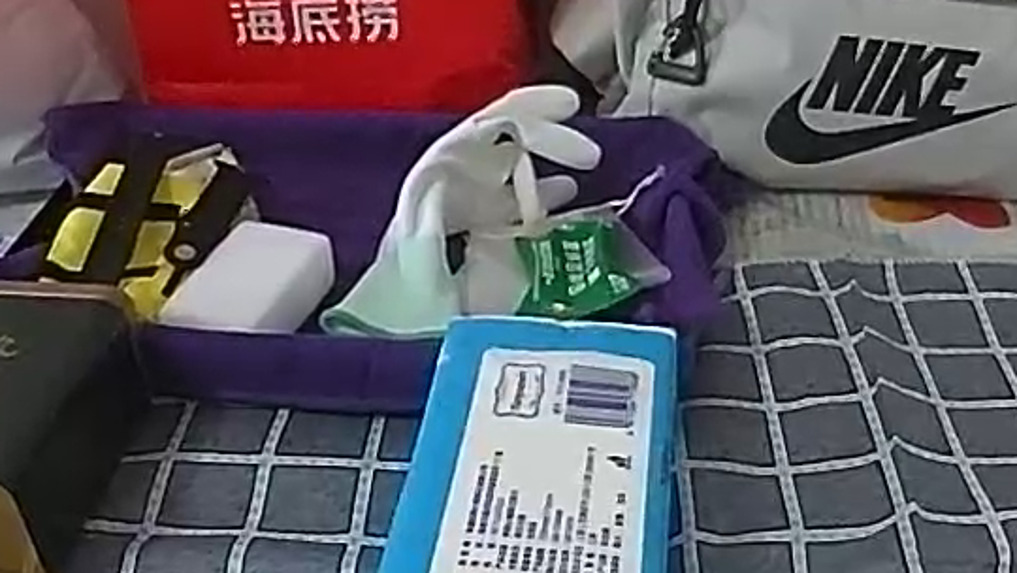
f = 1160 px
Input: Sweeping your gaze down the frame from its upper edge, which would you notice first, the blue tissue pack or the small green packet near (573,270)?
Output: The small green packet.
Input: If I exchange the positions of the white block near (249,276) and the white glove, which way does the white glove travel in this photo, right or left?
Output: Left.
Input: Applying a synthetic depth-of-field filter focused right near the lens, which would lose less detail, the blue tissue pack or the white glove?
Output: The blue tissue pack.
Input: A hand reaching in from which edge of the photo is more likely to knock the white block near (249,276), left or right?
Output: Left.
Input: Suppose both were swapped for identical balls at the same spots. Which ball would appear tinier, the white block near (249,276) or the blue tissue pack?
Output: The white block.
